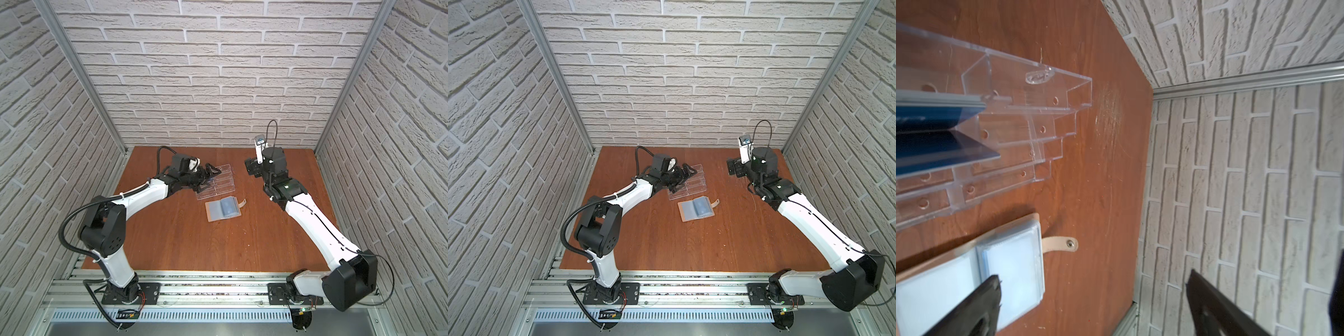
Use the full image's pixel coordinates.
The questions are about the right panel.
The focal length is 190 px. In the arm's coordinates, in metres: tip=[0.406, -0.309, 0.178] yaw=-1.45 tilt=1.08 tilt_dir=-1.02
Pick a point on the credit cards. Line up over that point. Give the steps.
Credit cards: at (903, 115)
Spot straight below the gripper: (949, 222)
Offset right in the picture ~ -0.045 m
Offset up in the picture ~ 0.077 m
Picture right, in the arm's axes = (cos(yaw), sin(yaw)) = (cos(-1.45), sin(-1.45)) = (0.121, -0.993)
Picture up, in the arm's axes = (-sin(yaw), cos(yaw)) = (0.993, 0.121)
Move = offset right * picture right + offset up * picture up = -0.045 * (0.121, -0.993) + 0.077 * (0.993, 0.121) = (0.071, 0.054) m
New position = tip + move = (0.406, -0.309) + (0.071, 0.054) = (0.477, -0.255) m
Length of the move = sqrt(0.071**2 + 0.054**2) = 0.089 m
Already lined up (within 0.02 m)? 0.089 >= 0.02, so no
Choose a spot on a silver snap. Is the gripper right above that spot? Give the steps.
Silver snap: at (1070, 244)
Spot straight below the gripper: (949, 222)
Offset right in the picture ~ 0.134 m
Offset up in the picture ~ -0.065 m
Picture right, in the arm's axes = (cos(yaw), sin(yaw)) = (cos(-1.45), sin(-1.45)) = (0.121, -0.993)
Picture up, in the arm's axes = (-sin(yaw), cos(yaw)) = (0.993, 0.121)
Move = offset right * picture right + offset up * picture up = 0.134 * (0.121, -0.993) + (-0.065) * (0.993, 0.121) = (-0.048, -0.141) m
New position = tip + move = (0.406, -0.309) + (-0.048, -0.141) = (0.358, -0.450) m
Length of the move = sqrt((-0.048)**2 + (-0.141)**2) = 0.149 m
Lined up (within 0.02 m)? 0.149 >= 0.02, so no
